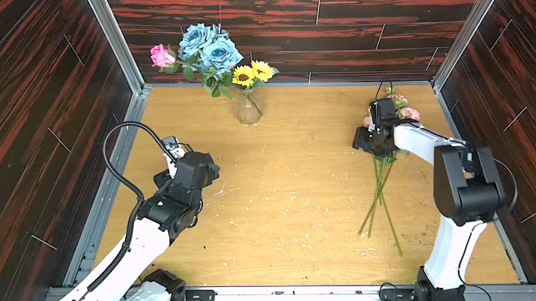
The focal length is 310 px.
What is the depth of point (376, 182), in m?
0.957
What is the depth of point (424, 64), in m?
1.191
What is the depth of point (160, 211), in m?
0.560
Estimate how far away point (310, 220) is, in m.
0.889
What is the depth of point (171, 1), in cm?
97.4
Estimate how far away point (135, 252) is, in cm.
49.5
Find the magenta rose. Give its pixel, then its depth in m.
(161, 57), 0.744 m
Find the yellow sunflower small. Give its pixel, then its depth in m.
(263, 70), 0.960 m
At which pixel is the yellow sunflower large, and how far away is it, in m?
(243, 75), 0.974 m
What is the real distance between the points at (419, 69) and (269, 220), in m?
0.805
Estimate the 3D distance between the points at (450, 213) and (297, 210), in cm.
44.9
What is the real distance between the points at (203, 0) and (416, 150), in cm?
74.6
